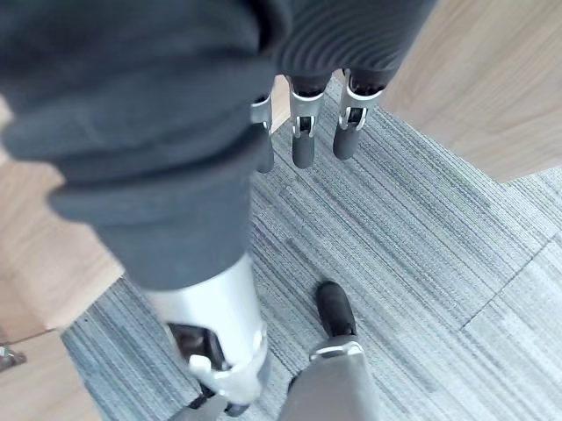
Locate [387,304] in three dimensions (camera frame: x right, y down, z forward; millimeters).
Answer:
(241, 177, 559)

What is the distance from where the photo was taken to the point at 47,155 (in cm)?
8.0

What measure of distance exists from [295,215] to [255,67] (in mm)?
530

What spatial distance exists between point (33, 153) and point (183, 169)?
44mm

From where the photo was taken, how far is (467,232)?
0.555 metres

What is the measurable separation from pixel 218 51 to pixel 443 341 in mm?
664

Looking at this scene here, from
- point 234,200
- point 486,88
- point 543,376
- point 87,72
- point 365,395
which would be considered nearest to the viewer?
point 87,72

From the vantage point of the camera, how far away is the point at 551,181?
1.794 feet

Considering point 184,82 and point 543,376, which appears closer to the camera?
point 184,82

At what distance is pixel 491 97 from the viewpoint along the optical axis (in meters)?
0.381

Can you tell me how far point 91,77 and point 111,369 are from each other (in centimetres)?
72.8

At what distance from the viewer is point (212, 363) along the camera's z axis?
15.3cm

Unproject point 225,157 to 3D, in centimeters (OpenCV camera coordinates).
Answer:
(-1.5, -2.0, 8.5)

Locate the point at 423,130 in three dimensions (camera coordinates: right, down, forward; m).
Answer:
(0.304, -0.183, 0.538)

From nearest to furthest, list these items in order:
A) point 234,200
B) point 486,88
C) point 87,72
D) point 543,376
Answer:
point 87,72 → point 234,200 → point 486,88 → point 543,376

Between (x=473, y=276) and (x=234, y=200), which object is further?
(x=473, y=276)

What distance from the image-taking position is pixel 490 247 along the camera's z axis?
54.8cm

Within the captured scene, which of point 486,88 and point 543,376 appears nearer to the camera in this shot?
point 486,88

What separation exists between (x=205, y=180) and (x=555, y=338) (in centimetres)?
77.2

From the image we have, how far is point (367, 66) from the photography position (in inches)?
3.40

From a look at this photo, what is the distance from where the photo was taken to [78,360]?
1.996ft

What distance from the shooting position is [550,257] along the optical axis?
0.533 metres

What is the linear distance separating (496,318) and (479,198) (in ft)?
0.811
